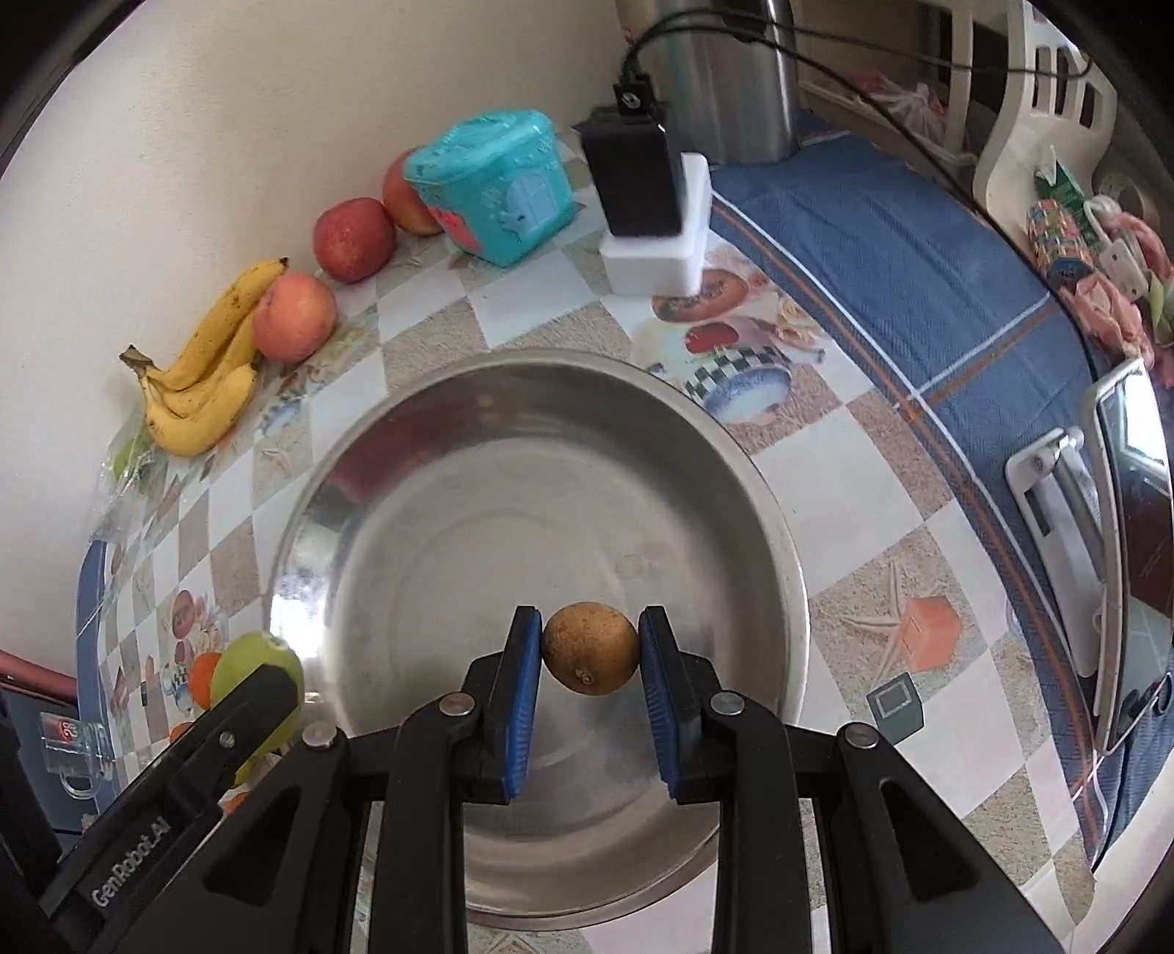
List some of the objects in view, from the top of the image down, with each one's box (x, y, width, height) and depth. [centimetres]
black power adapter: [576, 73, 109, 164]; 14.8 cm
teal plastic container: [404, 111, 172, 156]; 20.3 cm
red apple: [382, 149, 60, 87]; 26.8 cm
red apple: [313, 197, 83, 86]; 27.3 cm
red apple: [253, 272, 84, 92]; 25.6 cm
stainless steel basin: [266, 351, 543, 578]; 20.5 cm
orange cube: [897, 595, 66, 77]; 13.1 cm

